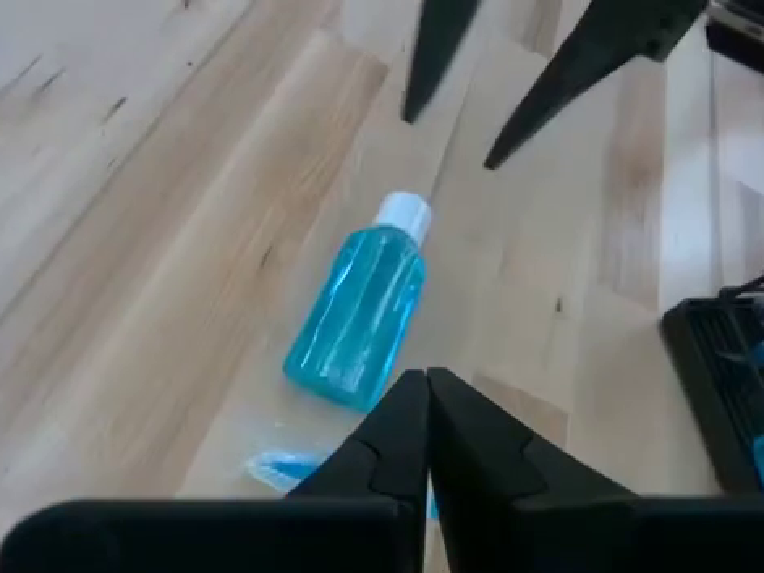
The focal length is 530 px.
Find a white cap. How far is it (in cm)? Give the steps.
Pixel: (405, 212)
Edge pixels: (382, 203), (427, 225)
Apparent span = √((427 − 382)² + (225 − 203)²) = 50 px
Actual span ≈ 2.1 cm
Distance = focal length × actual span ÷ apparent span = 530 × 2.1 ÷ 50 = 22.3 cm
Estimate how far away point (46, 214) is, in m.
0.189
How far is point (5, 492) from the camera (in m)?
0.151
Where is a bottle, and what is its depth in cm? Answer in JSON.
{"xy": [340, 356], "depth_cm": 18.1}
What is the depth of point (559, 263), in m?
0.262
